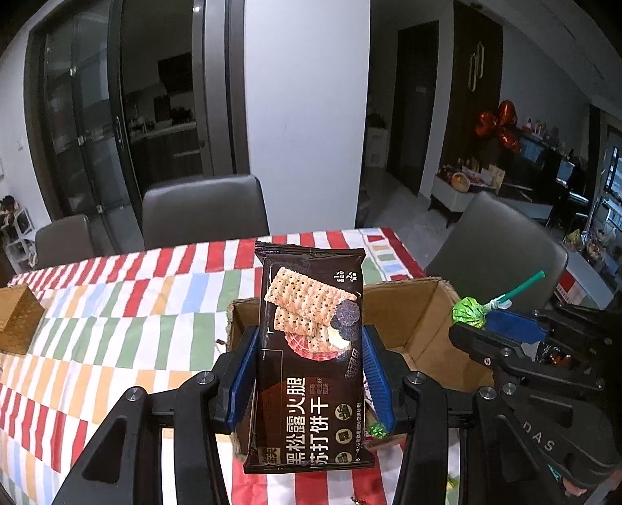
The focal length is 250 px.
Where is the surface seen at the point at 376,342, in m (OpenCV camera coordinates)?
(0.028, 0.039, 0.101)

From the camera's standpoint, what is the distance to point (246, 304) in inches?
8.82

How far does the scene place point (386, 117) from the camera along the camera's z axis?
3.00 meters

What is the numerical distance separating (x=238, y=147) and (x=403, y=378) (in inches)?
49.32

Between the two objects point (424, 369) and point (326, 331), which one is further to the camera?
point (424, 369)

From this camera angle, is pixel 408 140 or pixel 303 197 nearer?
pixel 303 197

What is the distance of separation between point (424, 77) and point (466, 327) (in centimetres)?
302.4

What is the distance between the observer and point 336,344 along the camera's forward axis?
0.11m

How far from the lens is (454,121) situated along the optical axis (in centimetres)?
181.5

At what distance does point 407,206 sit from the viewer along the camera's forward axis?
2.41 m

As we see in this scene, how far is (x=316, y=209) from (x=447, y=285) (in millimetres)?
1204

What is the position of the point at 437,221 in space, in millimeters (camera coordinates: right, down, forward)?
(1229, -318, 2202)

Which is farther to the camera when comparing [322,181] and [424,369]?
[322,181]

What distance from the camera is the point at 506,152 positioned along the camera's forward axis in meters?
1.81

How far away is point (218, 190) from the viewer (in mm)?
631

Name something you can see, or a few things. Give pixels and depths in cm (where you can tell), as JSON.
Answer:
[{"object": "woven tan box", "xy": [12, 319]}, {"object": "dark brown cracker packet", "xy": [310, 357], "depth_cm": 10.3}, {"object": "open brown cardboard box", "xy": [411, 312], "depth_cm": 28.1}]

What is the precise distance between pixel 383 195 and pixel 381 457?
262.1 centimetres

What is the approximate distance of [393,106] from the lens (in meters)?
2.83
